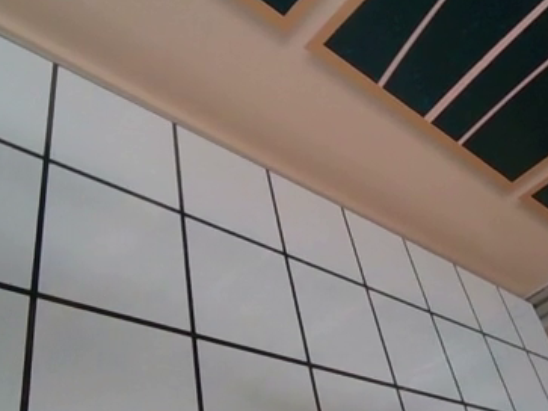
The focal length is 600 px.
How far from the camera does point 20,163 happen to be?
35.8 centimetres

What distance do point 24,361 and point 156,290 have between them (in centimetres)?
10.0

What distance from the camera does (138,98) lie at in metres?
0.484

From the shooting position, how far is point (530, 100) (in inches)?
23.22

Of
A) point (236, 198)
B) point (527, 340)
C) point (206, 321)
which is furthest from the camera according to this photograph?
point (527, 340)

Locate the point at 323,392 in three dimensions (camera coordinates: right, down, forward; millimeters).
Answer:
(35, 132, 412)

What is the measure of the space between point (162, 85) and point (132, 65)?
0.095 ft

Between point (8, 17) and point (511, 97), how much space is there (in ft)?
1.454

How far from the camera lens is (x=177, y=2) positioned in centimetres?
45.9

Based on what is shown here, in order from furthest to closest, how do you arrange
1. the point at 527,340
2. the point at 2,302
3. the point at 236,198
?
the point at 527,340 > the point at 236,198 > the point at 2,302

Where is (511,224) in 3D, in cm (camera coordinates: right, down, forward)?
(29.6, 2.4, 73.8)

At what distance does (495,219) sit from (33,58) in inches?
21.38

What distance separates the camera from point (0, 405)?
260 millimetres

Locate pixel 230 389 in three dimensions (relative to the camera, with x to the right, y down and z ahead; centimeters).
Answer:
(-2.7, 11.2, 35.6)

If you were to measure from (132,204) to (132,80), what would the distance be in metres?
0.137

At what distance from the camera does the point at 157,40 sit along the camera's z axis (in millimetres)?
478

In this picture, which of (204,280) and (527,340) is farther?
(527,340)

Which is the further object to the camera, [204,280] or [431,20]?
[431,20]

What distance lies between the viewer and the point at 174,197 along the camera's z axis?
0.436m

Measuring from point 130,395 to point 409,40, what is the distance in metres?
0.369

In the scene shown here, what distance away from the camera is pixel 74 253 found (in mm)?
343

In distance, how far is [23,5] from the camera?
44.1cm

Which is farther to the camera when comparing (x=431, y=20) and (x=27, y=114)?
(x=431, y=20)
